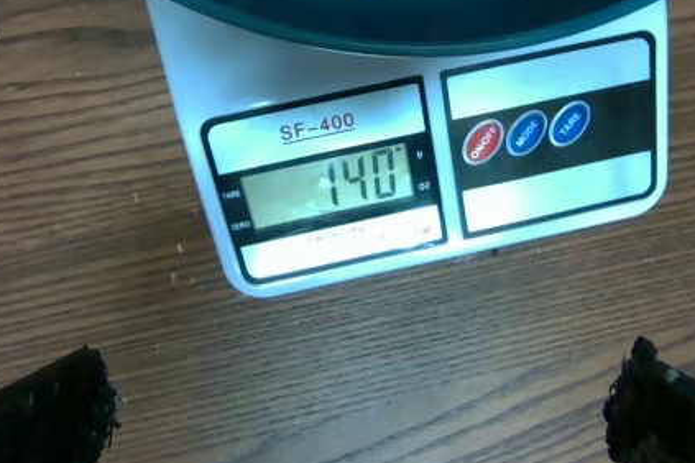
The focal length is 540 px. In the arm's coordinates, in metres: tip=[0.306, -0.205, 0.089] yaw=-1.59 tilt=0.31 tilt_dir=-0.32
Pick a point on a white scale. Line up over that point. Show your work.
White scale: at (383, 165)
Where the gripper would land: (348, 253)
Offset right in the picture ≈ 0.011 m
Offset up in the picture ≈ 0.030 m
Picture right, in the arm's axes = (cos(yaw), sin(yaw)) = (cos(-1.59), sin(-1.59)) = (-0.019, -1.000)
Picture up, in the arm's axes = (-sin(yaw), cos(yaw)) = (1.000, -0.019)
Move = offset right · picture right + offset up · picture up = 0.011 · (-0.019, -1.000) + 0.030 · (1.000, -0.019) = (0.030, -0.012) m
Target = tip + move = (0.306, -0.205) + (0.030, -0.012) = (0.336, -0.217) m
Length of the move = √(0.030² + (-0.012)²) = 0.032 m
Lined up before the move (within 0.02 m)? 0.032 ≥ 0.02, so no
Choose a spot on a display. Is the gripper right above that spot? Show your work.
Display: at (355, 181)
Where the gripper would land: (348, 253)
Offset right in the picture ≈ 0.003 m
Offset up in the picture ≈ 0.025 m
Picture right, in the arm's axes = (cos(yaw), sin(yaw)) = (cos(-1.59), sin(-1.59)) = (-0.019, -1.000)
Picture up, in the arm's axes = (-sin(yaw), cos(yaw)) = (1.000, -0.019)
Move = offset right · picture right + offset up · picture up = 0.003 · (-0.019, -1.000) + 0.025 · (1.000, -0.019) = (0.025, -0.003) m
Target = tip + move = (0.306, -0.205) + (0.025, -0.003) = (0.331, -0.208) m
Length of the move = √(0.025² + (-0.003)²) = 0.025 m
Lined up (within 0.02 m)? 0.025 ≥ 0.02, so no
